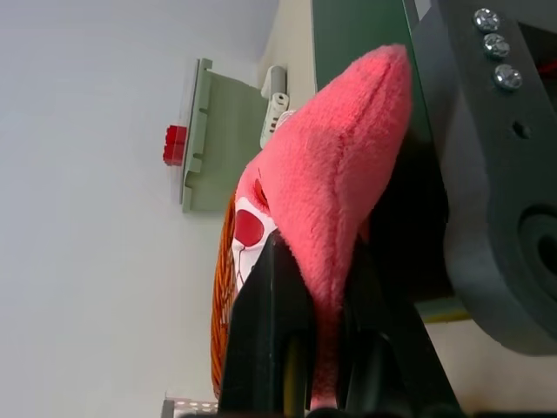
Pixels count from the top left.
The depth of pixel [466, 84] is 9 cm.
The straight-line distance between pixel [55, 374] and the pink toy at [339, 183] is 60 cm.
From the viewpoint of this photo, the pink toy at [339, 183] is 7 cm away.
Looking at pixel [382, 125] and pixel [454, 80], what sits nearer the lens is pixel [382, 125].
